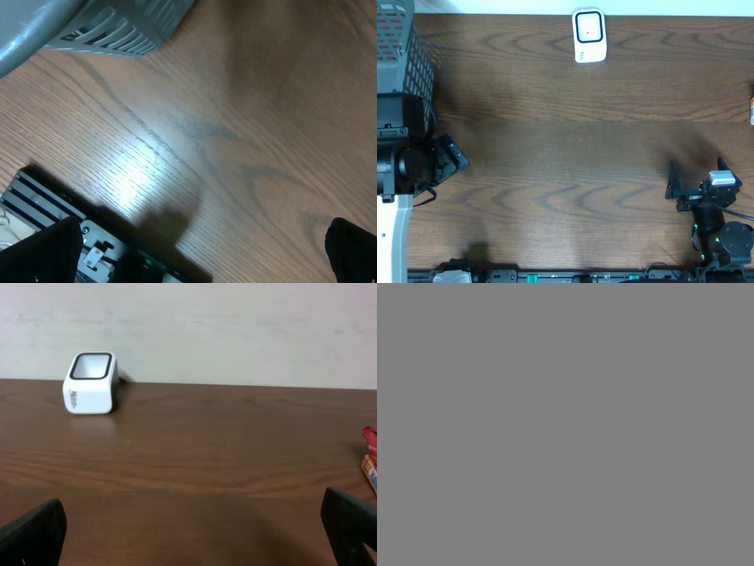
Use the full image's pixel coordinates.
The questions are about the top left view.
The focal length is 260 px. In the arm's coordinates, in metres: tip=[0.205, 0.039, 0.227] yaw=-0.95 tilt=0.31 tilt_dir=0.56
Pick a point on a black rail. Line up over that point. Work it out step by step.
Black rail: at (53, 205)
Where the gripper would land: (198, 140)
Error right in the picture ≈ -0.192 m
Error up in the picture ≈ -0.086 m
Picture right, in the arm's axes = (cos(yaw), sin(yaw)) = (cos(-0.95), sin(-0.95)) = (0.582, -0.813)
Picture up, in the arm's axes = (-sin(yaw), cos(yaw)) = (0.813, 0.582)
Move = error right × picture right + error up × picture up = -0.192 × (0.582, -0.813) + (-0.086) × (0.813, 0.582) = (-0.182, 0.106) m
New position = tip + move = (0.205, 0.039) + (-0.182, 0.106) = (0.023, 0.145) m
Length of the move = √((-0.182)² + 0.106²) = 0.211 m
Lined up to begin with (within 0.02 m)? 0.211 ≥ 0.02, so no
